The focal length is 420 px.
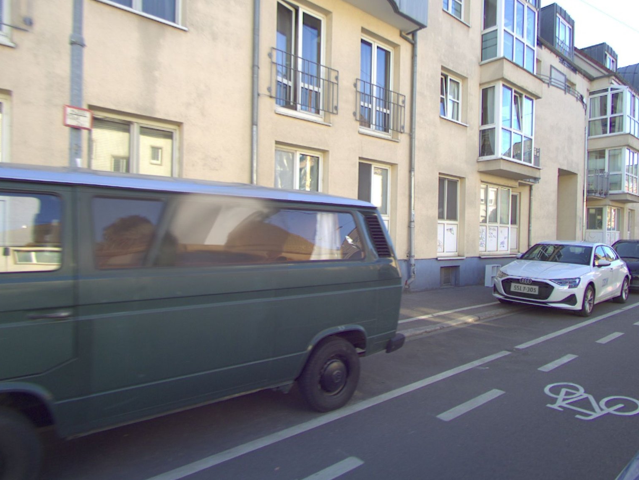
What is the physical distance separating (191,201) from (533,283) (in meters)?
7.34

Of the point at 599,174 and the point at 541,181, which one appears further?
the point at 599,174

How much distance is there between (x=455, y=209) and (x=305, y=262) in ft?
30.4

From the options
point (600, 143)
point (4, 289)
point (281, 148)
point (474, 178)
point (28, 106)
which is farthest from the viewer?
point (600, 143)

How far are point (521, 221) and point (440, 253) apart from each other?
20.8ft

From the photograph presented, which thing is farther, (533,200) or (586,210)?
(586,210)

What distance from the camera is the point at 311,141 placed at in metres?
8.08

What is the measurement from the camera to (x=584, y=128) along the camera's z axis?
17835 millimetres

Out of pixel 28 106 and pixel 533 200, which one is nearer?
pixel 28 106

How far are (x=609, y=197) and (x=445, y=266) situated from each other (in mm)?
13761

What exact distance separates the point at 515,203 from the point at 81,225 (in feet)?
50.6

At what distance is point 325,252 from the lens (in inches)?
147

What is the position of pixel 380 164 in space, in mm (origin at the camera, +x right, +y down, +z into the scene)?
(1419, -1693, 9667)

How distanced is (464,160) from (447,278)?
10.5 feet

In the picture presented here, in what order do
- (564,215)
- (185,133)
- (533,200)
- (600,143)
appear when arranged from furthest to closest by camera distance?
(600,143)
(564,215)
(533,200)
(185,133)

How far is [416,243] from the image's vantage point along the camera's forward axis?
10.3 meters

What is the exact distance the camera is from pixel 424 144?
34.0 feet

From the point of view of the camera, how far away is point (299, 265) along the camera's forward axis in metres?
3.32

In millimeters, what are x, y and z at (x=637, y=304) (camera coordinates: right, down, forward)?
(7149, 1381, 9290)

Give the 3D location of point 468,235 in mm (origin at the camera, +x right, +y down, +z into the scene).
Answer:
(4245, -139, 11782)

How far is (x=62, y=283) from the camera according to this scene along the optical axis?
2336 millimetres

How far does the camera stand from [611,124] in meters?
20.0

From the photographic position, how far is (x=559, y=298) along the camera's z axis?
7.86 metres
